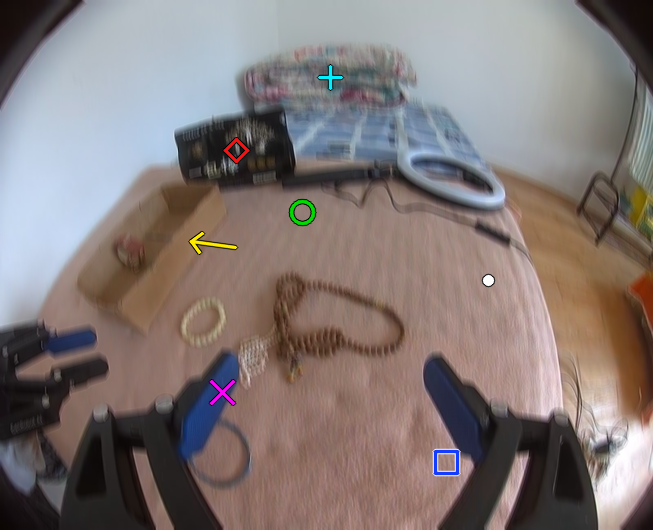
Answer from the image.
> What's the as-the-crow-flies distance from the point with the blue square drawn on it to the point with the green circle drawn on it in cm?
about 39.4 cm
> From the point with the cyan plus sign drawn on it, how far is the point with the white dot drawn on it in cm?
about 101.7 cm
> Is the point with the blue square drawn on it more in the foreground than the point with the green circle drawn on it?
yes
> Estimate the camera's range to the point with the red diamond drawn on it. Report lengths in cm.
about 41.5 cm
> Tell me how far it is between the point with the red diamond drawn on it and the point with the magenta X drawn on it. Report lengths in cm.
about 46.4 cm
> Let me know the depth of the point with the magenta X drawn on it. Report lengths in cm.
about 9.0 cm
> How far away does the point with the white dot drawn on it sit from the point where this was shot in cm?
about 29.8 cm
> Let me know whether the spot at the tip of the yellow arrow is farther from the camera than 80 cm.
no
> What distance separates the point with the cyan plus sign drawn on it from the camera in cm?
about 79.4 cm
